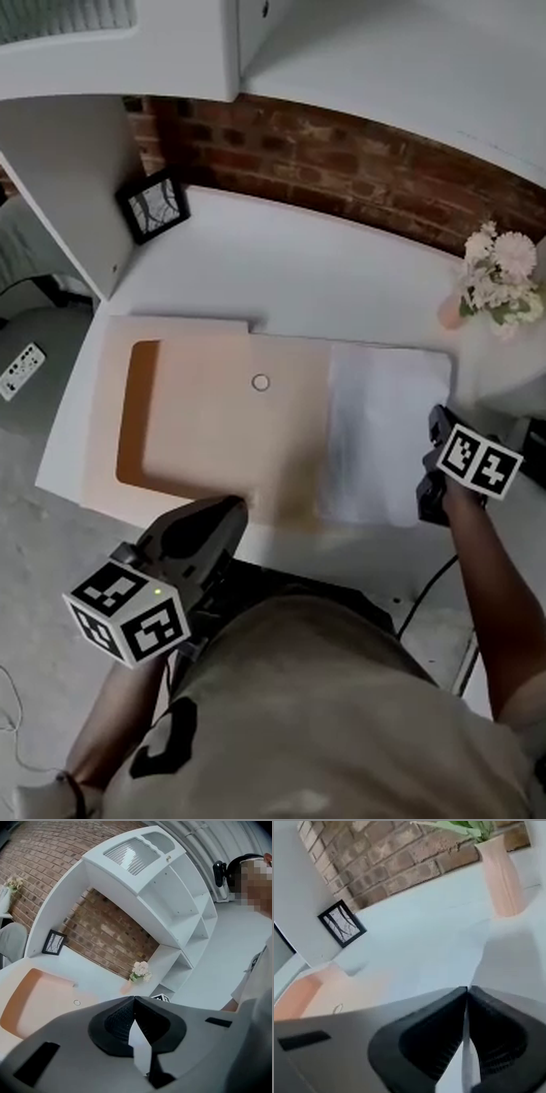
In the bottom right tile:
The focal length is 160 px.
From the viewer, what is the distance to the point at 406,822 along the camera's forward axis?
327mm

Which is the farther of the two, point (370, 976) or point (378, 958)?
point (378, 958)

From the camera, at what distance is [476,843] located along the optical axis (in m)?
0.164

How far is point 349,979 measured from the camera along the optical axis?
392mm

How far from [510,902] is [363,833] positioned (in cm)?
49.2

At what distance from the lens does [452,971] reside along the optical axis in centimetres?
21.5

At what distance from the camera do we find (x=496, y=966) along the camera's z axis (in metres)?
0.171

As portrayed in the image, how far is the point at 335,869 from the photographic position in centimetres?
60.7

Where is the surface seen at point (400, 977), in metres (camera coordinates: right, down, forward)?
(-0.016, 0.035, 0.279)

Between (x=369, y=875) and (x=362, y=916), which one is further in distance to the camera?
(x=362, y=916)

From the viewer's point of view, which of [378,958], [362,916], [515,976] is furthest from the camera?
[362,916]

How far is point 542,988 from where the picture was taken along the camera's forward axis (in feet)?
0.384

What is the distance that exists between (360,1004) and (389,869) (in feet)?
1.301

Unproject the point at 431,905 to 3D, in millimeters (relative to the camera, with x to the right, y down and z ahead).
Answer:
(51, -131, 389)

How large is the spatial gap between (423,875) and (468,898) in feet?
0.587

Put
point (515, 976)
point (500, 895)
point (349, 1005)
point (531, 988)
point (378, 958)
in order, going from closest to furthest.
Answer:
point (531, 988), point (515, 976), point (500, 895), point (349, 1005), point (378, 958)

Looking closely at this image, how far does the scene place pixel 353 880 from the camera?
1.959ft

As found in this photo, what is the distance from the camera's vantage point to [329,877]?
0.669 m

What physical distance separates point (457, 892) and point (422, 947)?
5.99 inches

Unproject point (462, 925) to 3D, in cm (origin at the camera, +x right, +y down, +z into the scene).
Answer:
(9.7, -5.8, 27.8)

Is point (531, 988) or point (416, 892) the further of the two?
point (416, 892)

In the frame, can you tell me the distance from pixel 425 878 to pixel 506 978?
38.0cm

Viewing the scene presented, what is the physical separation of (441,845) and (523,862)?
8.57 inches
